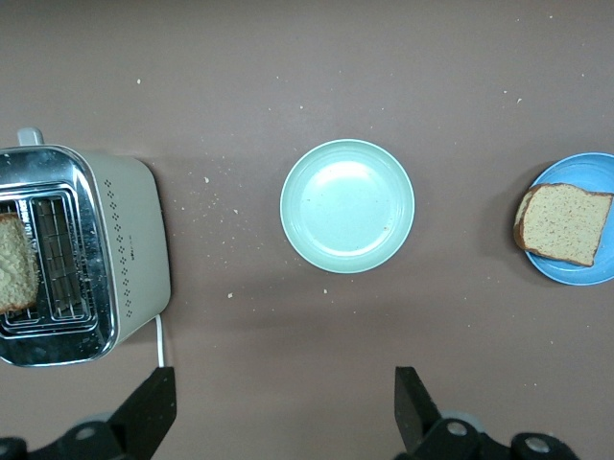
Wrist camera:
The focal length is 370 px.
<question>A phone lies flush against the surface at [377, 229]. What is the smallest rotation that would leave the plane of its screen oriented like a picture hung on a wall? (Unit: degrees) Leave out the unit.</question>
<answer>89</answer>
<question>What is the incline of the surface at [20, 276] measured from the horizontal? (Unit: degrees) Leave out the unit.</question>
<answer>71</answer>
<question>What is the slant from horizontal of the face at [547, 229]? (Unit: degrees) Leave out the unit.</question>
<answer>8</answer>
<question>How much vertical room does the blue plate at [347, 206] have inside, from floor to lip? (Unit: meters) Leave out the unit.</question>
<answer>0.017</answer>
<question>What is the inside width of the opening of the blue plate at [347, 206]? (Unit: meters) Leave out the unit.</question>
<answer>0.186</answer>
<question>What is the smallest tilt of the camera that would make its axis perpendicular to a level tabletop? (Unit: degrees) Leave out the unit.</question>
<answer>7</answer>
